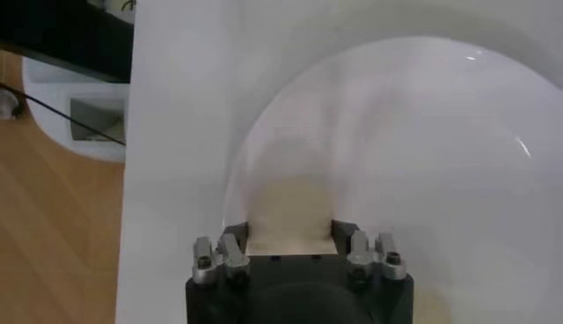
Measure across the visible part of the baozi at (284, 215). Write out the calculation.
Actual size ~ 7.2 cm
Edges: (248, 217), (331, 214)
Size in pixels = sqrt((331 - 248)**2 + (217 - 214)**2) = 83 px
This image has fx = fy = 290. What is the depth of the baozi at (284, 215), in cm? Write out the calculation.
Distance = focal length * actual size / size in pixels = 290 * 7.2 / 83 = 25.2 cm
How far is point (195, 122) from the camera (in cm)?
27.7
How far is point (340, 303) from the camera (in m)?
0.124
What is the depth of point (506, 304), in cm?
23.8
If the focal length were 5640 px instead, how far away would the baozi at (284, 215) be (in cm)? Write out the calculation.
Distance = focal length * actual size / size in pixels = 5640 * 7.2 / 83 = 489.3 cm
